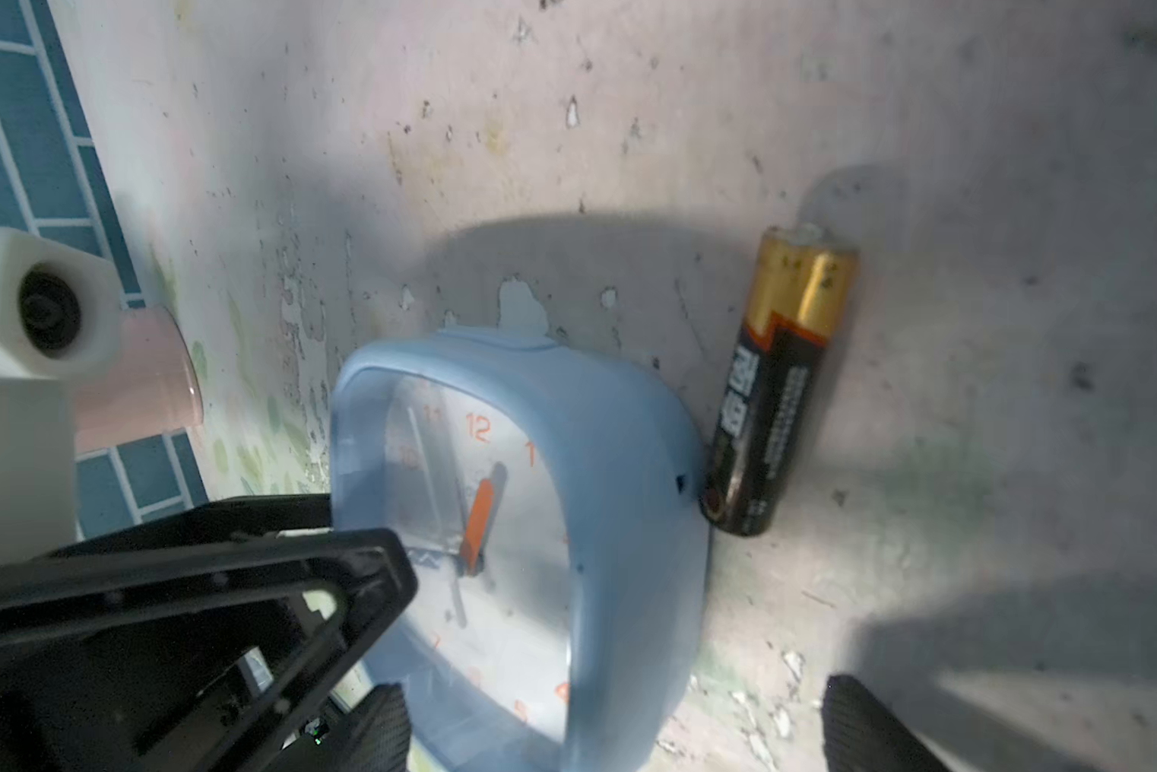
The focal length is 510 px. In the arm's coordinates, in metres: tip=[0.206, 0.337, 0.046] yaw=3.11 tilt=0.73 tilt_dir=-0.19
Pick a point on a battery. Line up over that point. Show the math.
Battery: pixel (782, 386)
Where the gripper would land: (700, 604)
Offset right in the image: about 0.016 m
Offset up in the image: about 0.055 m
Image right, in the arm's axes = (cos(yaw), sin(yaw)) = (cos(3.11), sin(3.11)) = (-1.000, 0.032)
Image up, in the arm's axes = (-sin(yaw), cos(yaw)) = (-0.032, -1.000)
Move = offset right * image right + offset up * image up = 0.016 * (-1.000, 0.032) + 0.055 * (-0.032, -1.000) = (-0.018, -0.054) m
New position = tip + move = (0.206, 0.337) + (-0.018, -0.054) = (0.188, 0.283) m
Distance to move = sqrt((-0.018)^2 + (-0.054)^2) = 0.057 m
Lined up before the move (within 0.02 m)? 0.057 >= 0.02, so no
